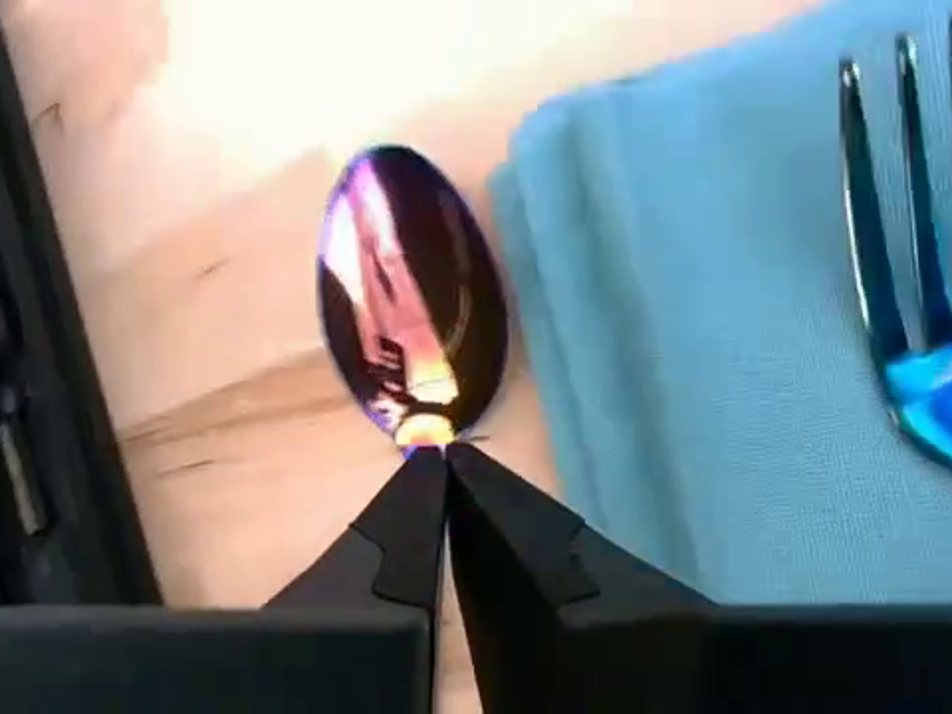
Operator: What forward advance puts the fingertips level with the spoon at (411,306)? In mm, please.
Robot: 30mm.
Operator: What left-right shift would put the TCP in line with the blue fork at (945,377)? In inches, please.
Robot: Best guess: 3.1in right.
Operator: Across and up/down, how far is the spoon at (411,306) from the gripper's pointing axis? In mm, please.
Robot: Shift 5mm left and 22mm up.
